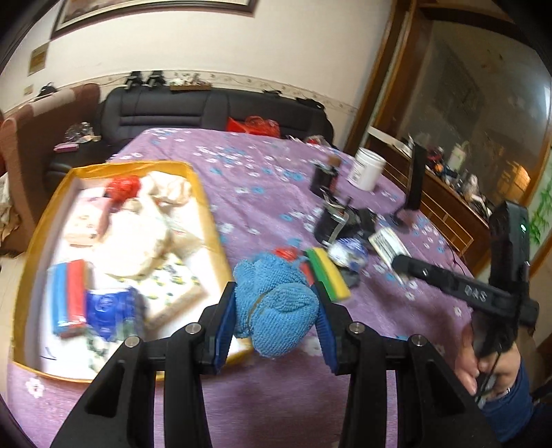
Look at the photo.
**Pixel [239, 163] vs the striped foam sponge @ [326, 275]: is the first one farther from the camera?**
Yes

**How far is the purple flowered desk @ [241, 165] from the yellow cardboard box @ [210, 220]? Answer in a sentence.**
The segment joining the purple flowered desk @ [241, 165] and the yellow cardboard box @ [210, 220] has a length of 28.4 cm.

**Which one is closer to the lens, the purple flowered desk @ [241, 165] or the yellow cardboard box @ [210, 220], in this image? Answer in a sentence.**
Between the yellow cardboard box @ [210, 220] and the purple flowered desk @ [241, 165], the nearer to the camera turns out to be the yellow cardboard box.

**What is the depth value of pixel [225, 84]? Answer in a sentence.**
From where the picture was taken, pixel [225, 84] is about 134.0 cm away.

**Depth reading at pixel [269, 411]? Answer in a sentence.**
From where the picture was taken, pixel [269, 411] is about 13.4 cm away.

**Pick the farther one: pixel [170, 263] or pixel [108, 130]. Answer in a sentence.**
Between pixel [170, 263] and pixel [108, 130], the more distant from the lens is pixel [108, 130].

